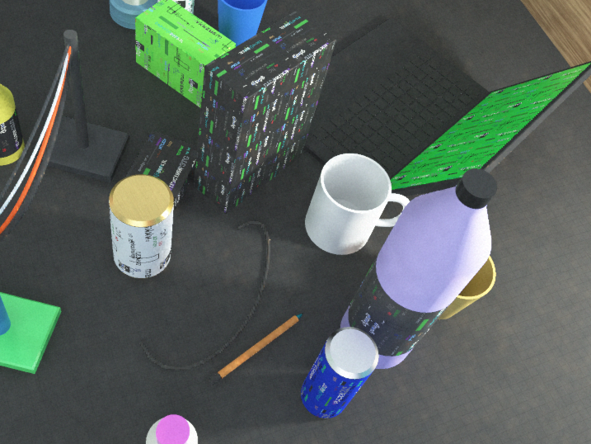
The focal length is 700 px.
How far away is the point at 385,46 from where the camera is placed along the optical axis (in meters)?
1.08

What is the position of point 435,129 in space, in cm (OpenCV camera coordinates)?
(20.2, -13.4, 100.9)

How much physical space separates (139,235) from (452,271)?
1.063 ft

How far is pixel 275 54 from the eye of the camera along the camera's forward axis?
0.74 metres

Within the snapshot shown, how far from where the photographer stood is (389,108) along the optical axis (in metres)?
1.01

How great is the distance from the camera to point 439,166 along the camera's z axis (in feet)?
2.85

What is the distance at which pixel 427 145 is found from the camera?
3.241ft

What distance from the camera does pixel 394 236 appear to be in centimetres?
64.4

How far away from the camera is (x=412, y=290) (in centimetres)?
65.0

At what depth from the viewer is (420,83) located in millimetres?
1052

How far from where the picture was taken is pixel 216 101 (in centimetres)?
74.3

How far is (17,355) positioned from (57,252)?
13.5 cm

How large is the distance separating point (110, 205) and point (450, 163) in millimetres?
408

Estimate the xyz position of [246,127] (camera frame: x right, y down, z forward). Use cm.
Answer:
(-5.3, -10.1, 74.9)

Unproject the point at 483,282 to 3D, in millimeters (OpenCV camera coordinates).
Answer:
(221, 71, 820)

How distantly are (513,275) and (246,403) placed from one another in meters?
0.39

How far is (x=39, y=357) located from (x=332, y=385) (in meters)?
0.31

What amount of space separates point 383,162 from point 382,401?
33.1 centimetres
